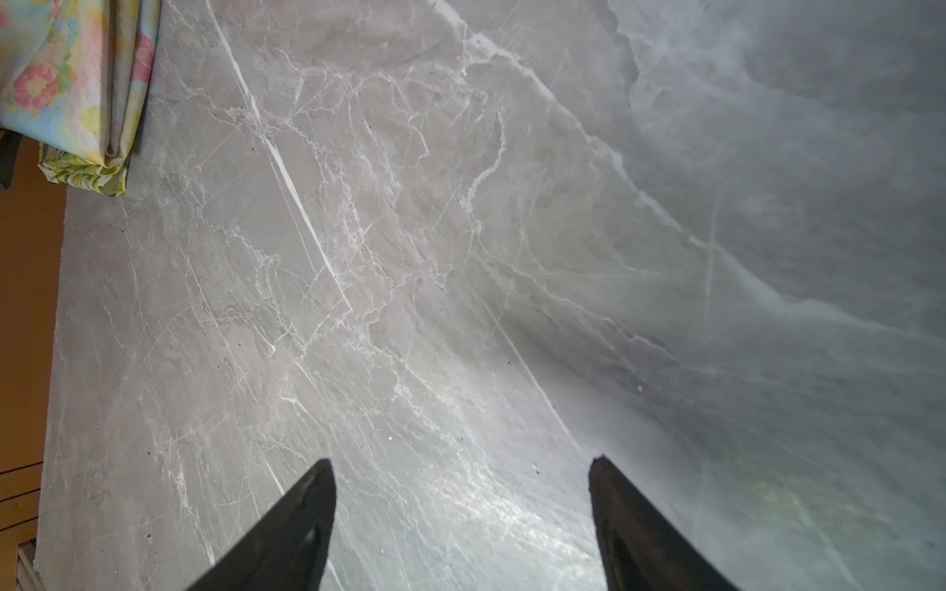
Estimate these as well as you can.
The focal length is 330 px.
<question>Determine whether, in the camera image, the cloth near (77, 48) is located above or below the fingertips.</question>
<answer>above</answer>
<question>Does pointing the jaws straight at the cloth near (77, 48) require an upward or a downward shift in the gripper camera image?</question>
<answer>up</answer>
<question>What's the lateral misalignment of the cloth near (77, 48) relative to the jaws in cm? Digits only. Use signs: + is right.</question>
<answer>-33.2</answer>
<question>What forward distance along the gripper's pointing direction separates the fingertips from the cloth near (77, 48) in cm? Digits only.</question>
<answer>27.2</answer>
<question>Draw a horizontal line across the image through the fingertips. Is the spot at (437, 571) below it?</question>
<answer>yes</answer>
